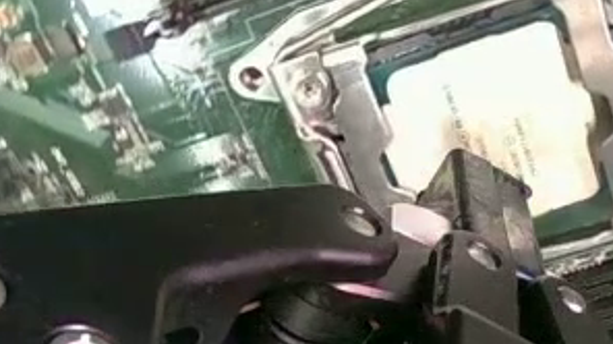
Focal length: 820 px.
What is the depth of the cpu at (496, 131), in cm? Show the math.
Actual span: about 4.7 cm
Opposite edges: (392, 166), (592, 99)
Span in the image = sqrt((592 - 392)^2 + (166 - 99)^2) = 211 px
Distance from the camera = focal length * actual span / span in the image = 820 * 4.7 / 211 = 18.3 cm
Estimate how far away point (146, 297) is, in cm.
8.0
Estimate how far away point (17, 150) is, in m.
0.192
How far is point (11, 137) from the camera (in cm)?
19.1
